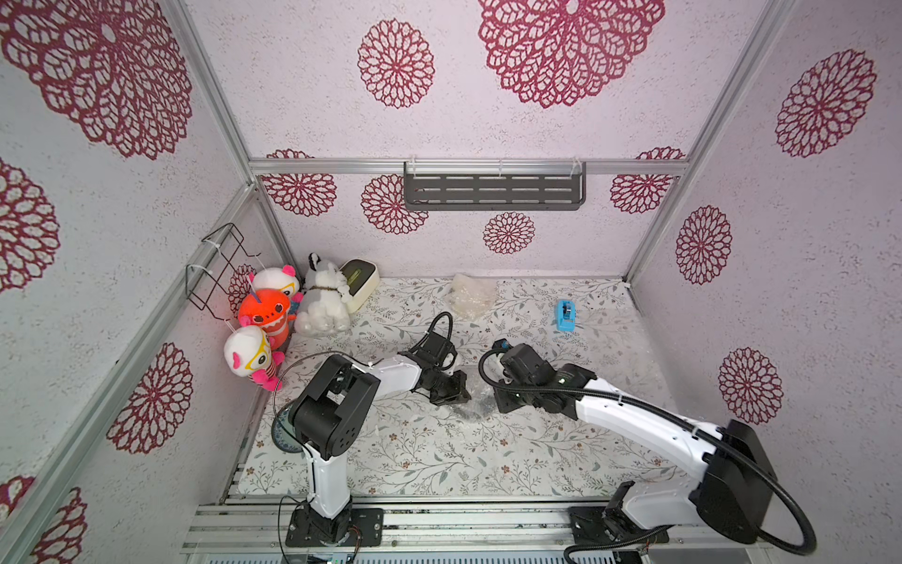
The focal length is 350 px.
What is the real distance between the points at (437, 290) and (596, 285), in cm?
56.2
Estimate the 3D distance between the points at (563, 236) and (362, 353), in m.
0.752
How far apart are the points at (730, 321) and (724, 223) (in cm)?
24.1
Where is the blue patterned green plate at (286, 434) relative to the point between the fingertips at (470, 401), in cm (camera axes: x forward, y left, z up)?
-42.1, 29.4, 5.8
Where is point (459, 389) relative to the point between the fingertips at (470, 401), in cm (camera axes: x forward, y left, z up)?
-9.2, 3.4, 5.0
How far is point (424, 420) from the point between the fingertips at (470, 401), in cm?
13.1
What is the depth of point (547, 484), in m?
0.817
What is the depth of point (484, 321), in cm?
113.1
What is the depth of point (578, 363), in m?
1.029
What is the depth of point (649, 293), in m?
1.218
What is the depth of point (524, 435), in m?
0.892
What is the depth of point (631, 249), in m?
1.196
